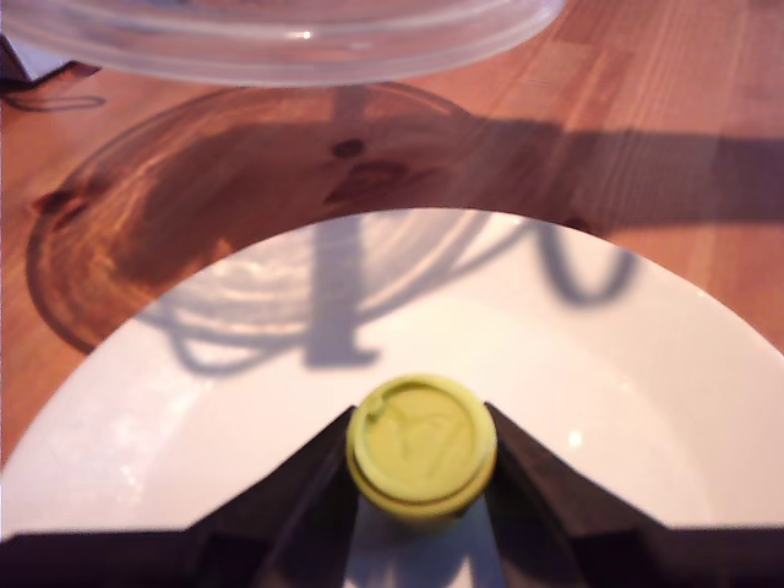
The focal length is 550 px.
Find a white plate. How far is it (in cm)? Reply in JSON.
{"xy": [648, 368], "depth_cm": 15.4}
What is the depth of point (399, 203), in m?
0.228
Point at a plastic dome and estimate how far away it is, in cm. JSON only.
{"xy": [281, 42], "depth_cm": 12.0}
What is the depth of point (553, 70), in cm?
29.3
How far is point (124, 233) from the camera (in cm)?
22.7
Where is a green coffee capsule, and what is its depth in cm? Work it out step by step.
Location: (423, 447)
Edge pixels: (346, 448), (496, 448)
Size in the image = 496 - 346 = 150 px
True size ~ 3.0 cm
Depth = focal length * true size / size in the image = 550 * 3.0 / 150 = 11.0 cm
